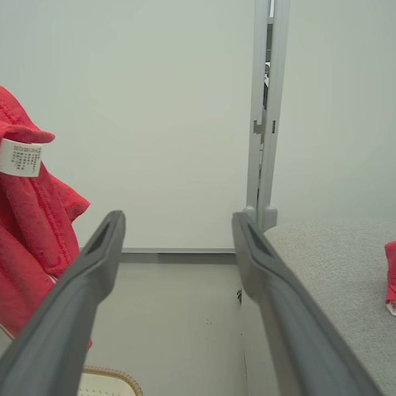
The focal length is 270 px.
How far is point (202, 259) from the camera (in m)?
0.98
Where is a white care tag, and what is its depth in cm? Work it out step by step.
Position in the image: (20, 157)
Opposite edges: (14, 176), (22, 143)
Apparent span = sqrt((22 - 14)^2 + (176 - 143)^2) = 34 px
Actual span ≈ 2.5 cm
Distance from the camera = focal length * actual span / apparent span = 270 * 2.5 / 34 = 19.9 cm
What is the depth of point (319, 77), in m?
0.69
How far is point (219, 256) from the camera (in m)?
1.00
